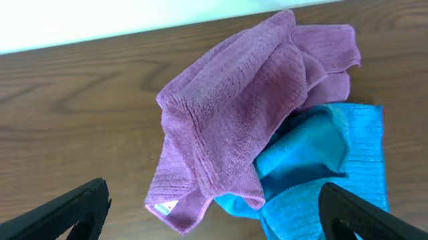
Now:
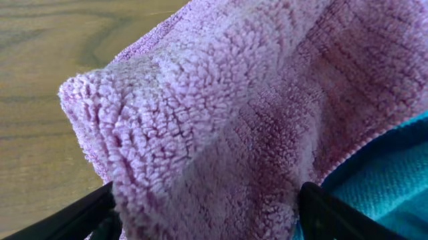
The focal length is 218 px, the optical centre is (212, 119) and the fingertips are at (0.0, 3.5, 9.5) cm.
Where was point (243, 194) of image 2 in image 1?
[230, 142]
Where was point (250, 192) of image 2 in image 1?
[233, 141]
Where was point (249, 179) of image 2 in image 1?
[233, 136]
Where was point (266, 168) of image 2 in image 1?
[241, 132]
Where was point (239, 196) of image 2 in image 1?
[229, 142]
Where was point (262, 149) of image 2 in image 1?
[239, 124]
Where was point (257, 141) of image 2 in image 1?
[236, 121]
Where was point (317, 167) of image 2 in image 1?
[266, 133]
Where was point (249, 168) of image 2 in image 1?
[234, 132]
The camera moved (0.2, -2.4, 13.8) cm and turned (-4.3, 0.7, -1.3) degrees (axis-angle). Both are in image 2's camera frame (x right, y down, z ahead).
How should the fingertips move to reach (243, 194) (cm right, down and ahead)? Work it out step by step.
In image 1: (230, 142)
Lens distortion: small
Without the rotation = (230, 142) rotated by (4.3, -0.7, 1.3) degrees = (227, 126)
Disparity in y = 126 - 194 = -68 px
Pixels from centre = 126 - 119 = 7 px
Depth = (focal length * move down - pixels from centre * move ahead) / disparity = (218 * (-2.4) - 7 * 13.8) / (-68) = (-523.2 - 96.6) / (-68) = -619.8 / (-68) = 9.1 cm
Right of the camera = (x - centre x) * depth / focal length = (243 - 212) * 9.1 / 218 = 1.3 cm
Down from the camera = (y - centre y) * depth / focal length = (194 - 119) * 9.1 / 218 = 3.1 cm
Offset = (right, down, depth) - fingertips = (1.3, 3.1, 9.1) - (0.0, 3.5, 9.5) = (1.3, -0.4, -0.4) cm
Is that point where the fingertips would close? yes
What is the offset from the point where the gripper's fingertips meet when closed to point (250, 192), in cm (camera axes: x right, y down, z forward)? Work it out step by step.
In image 1: (233, 141)
Lens distortion: small
Without the rotation = (233, 141) rotated by (4.3, -0.7, 1.3) degrees = (230, 125)
Disparity in y = 125 - 192 = -67 px
Pixels from centre = 125 - 119 = 6 px
Depth = (focal length * move down - pixels from centre * move ahead) / disparity = (218 * (-2.4) - 6 * 13.8) / (-67) = (-523.2 - 82.8) / (-67) = -606 / (-67) = 9.0 cm
Right of the camera = (x - centre x) * depth / focal length = (250 - 212) * 9.0 / 218 = 1.6 cm
Down from the camera = (y - centre y) * depth / focal length = (192 - 119) * 9.0 / 218 = 3.0 cm
Offset = (right, down, depth) - fingertips = (1.6, 3.0, 9.0) - (0.0, 3.5, 9.5) = (1.6, -0.5, -0.5) cm
Is that point where the fingertips would close? yes
